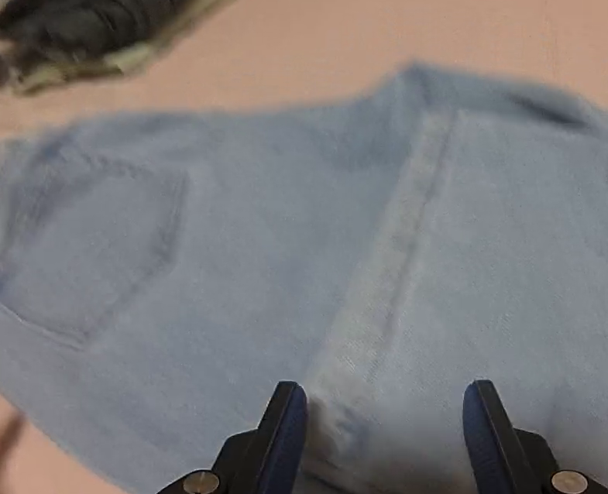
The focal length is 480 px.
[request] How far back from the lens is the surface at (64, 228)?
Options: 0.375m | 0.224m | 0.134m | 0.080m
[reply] 0.224m
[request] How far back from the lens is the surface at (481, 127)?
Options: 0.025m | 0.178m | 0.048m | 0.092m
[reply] 0.178m
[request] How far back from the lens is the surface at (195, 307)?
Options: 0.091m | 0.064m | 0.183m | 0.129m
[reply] 0.183m
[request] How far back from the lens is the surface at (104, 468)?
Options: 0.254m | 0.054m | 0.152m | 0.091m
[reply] 0.152m
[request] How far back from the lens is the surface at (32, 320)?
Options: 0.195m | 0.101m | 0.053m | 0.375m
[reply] 0.195m
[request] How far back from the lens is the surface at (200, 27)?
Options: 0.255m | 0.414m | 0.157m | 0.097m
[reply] 0.414m
